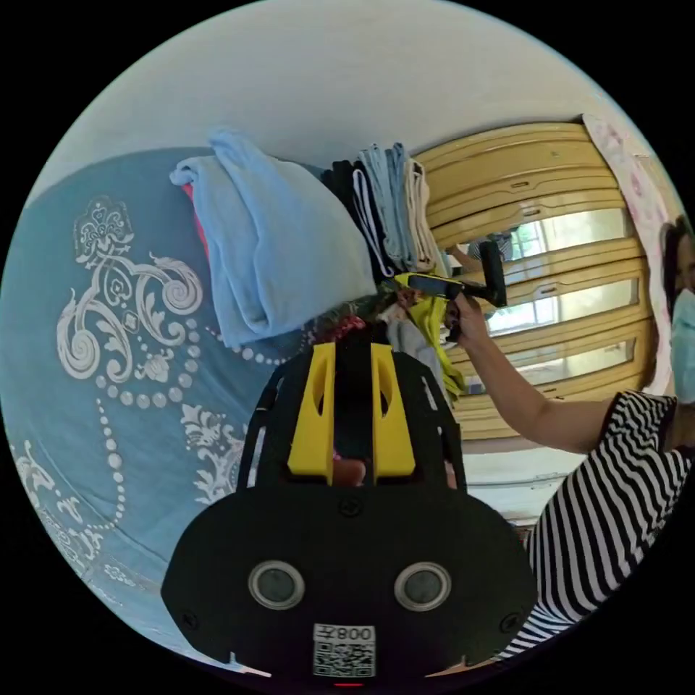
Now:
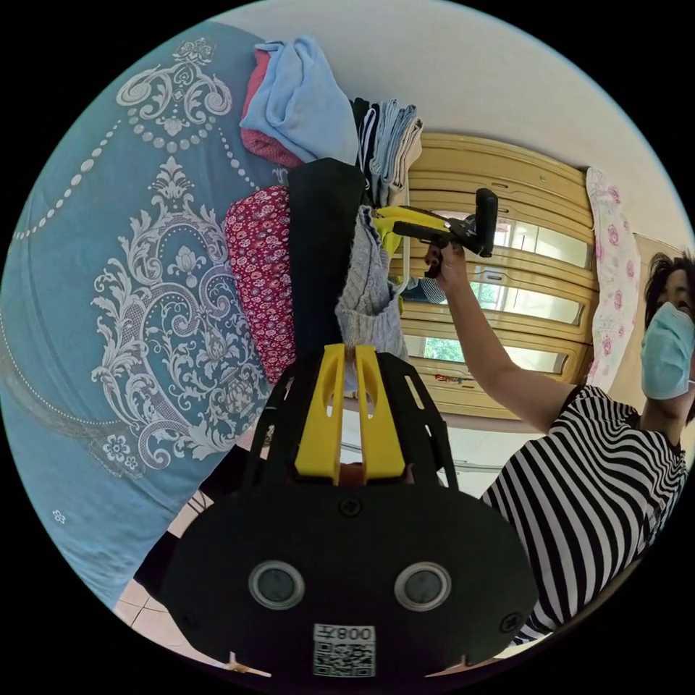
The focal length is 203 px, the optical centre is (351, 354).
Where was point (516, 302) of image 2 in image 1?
[571, 307]
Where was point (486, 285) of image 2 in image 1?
[539, 302]
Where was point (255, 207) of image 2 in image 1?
hidden
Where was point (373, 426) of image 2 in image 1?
moved
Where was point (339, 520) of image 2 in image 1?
on the gripper
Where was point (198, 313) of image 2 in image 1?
hidden
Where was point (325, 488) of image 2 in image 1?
on the gripper
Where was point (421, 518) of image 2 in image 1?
on the gripper
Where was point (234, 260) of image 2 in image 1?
hidden
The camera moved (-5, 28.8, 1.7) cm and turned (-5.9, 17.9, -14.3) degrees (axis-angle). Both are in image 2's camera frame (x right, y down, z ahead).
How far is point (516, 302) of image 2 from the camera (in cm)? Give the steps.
Same point in image 1: (571, 307)
Lens distortion: too large to triangulate
Estimated depth ≈ 112.2 cm
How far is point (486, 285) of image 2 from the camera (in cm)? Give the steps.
Same point in image 1: (539, 302)
Lens distortion: too large to triangulate
Estimated depth ≈ 116.4 cm
